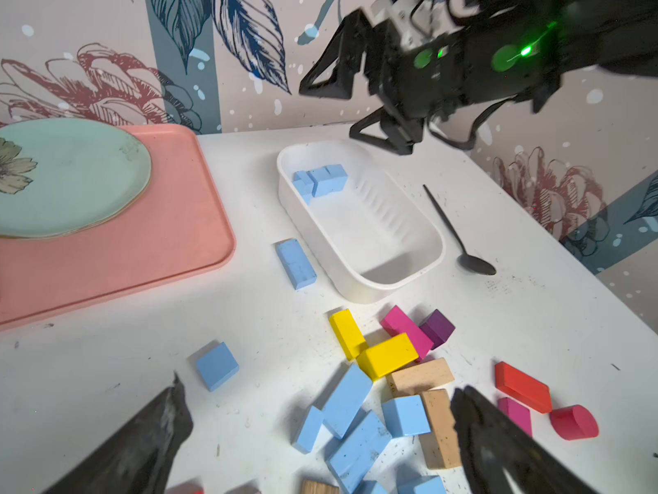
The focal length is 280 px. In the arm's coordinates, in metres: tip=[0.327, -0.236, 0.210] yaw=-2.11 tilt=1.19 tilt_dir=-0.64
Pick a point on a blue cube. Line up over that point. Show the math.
Blue cube: at (303, 443)
Where the gripper would land: (259, 456)
Error right in the picture ≈ 0.033 m
Error up in the picture ≈ 0.007 m
Picture right, in the arm's axes = (cos(yaw), sin(yaw)) = (cos(-2.11), sin(-2.11)) = (-0.513, -0.858)
Picture up, in the arm's axes = (-sin(yaw), cos(yaw)) = (0.858, -0.513)
Move = error right × picture right + error up × picture up = 0.033 × (-0.513, -0.858) + 0.007 × (0.858, -0.513) = (-0.011, -0.032) m
Goal = tip + move = (0.327, -0.236) + (-0.011, -0.032) = (0.316, -0.268) m
Length of the move = √((-0.011)² + (-0.032)²) = 0.034 m
Already lined up (within 0.02 m)? 0.034 ≥ 0.02, so no
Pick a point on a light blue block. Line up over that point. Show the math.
Light blue block: at (405, 412)
Where the gripper would land: (259, 456)
Error right in the picture ≈ 0.130 m
Error up in the picture ≈ 0.031 m
Picture right, in the arm's axes = (cos(yaw), sin(yaw)) = (cos(-2.11), sin(-2.11)) = (-0.513, -0.858)
Picture up, in the arm's axes = (-sin(yaw), cos(yaw)) = (0.858, -0.513)
Move = error right × picture right + error up × picture up = 0.130 × (-0.513, -0.858) + 0.031 × (0.858, -0.513) = (-0.040, -0.127) m
Goal = tip + move = (0.327, -0.236) + (-0.040, -0.127) = (0.287, -0.363) m
Length of the move = √((-0.040)² + (-0.127)²) = 0.133 m
Already lined up (within 0.02 m)? 0.133 ≥ 0.02, so no
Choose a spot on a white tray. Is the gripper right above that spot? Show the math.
White tray: at (374, 242)
Where the gripper would land: (259, 456)
Error right in the picture ≈ 0.141 m
Error up in the picture ≈ 0.251 m
Picture right, in the arm's axes = (cos(yaw), sin(yaw)) = (cos(-2.11), sin(-2.11)) = (-0.513, -0.858)
Picture up, in the arm's axes = (-sin(yaw), cos(yaw)) = (0.858, -0.513)
Move = error right × picture right + error up × picture up = 0.141 × (-0.513, -0.858) + 0.251 × (0.858, -0.513) = (0.143, -0.250) m
Goal = tip + move = (0.327, -0.236) + (0.143, -0.250) = (0.470, -0.486) m
Length of the move = √(0.143² + (-0.250)²) = 0.288 m
Lined up (within 0.02 m)? 0.288 ≥ 0.02, so no
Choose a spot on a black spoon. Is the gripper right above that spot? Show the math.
Black spoon: at (473, 263)
Where the gripper would land: (259, 456)
Error right in the picture ≈ 0.300 m
Error up in the picture ≈ 0.234 m
Picture right, in the arm's axes = (cos(yaw), sin(yaw)) = (cos(-2.11), sin(-2.11)) = (-0.513, -0.858)
Picture up, in the arm's axes = (-sin(yaw), cos(yaw)) = (0.858, -0.513)
Move = error right × picture right + error up × picture up = 0.300 × (-0.513, -0.858) + 0.234 × (0.858, -0.513) = (0.047, -0.377) m
Goal = tip + move = (0.327, -0.236) + (0.047, -0.377) = (0.374, -0.613) m
Length of the move = √(0.047² + (-0.377)²) = 0.380 m
Lined up (within 0.02 m)? 0.380 ≥ 0.02, so no
